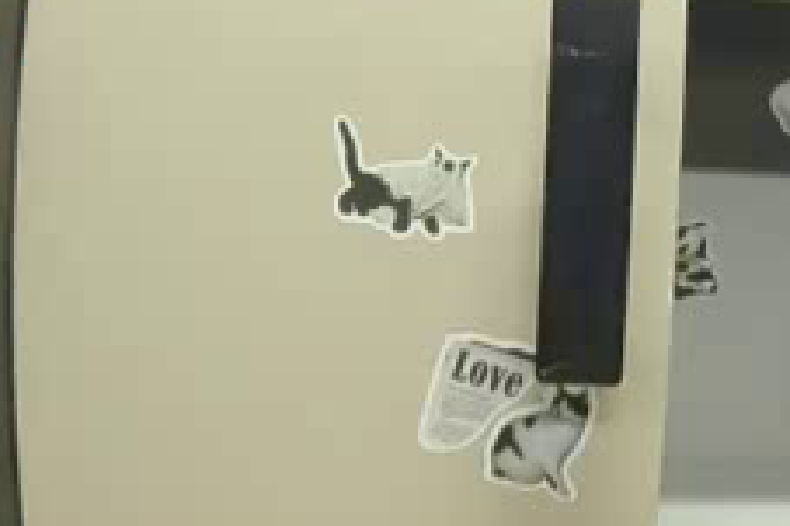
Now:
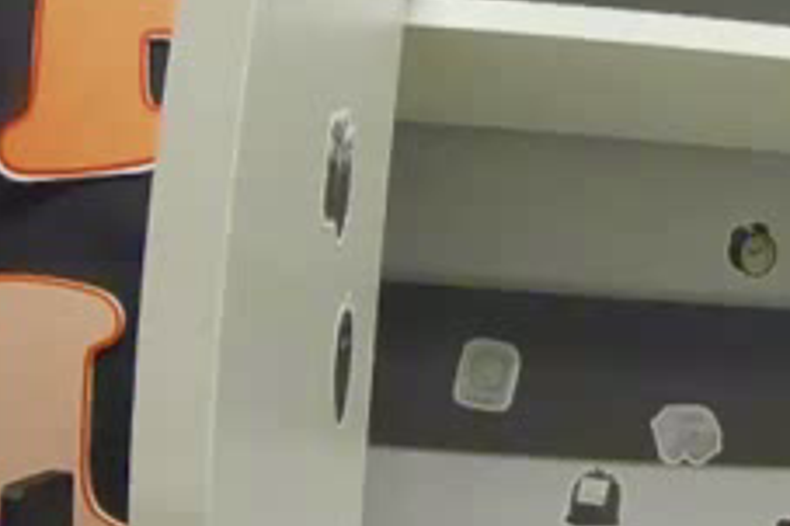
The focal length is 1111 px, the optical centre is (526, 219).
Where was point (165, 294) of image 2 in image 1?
moved
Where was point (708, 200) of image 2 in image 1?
out of view
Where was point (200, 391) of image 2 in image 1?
moved
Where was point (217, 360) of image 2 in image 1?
moved
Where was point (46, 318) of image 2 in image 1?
out of view
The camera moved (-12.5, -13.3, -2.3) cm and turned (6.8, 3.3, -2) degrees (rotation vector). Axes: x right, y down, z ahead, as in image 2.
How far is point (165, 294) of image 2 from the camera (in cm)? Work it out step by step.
Same point in image 1: it moved, so can't triangulate
Depth by eye ≈ 18.1 cm
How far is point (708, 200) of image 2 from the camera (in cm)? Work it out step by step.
Same point in image 1: out of view, so can't triangulate
Depth by eye ≈ 73.6 cm
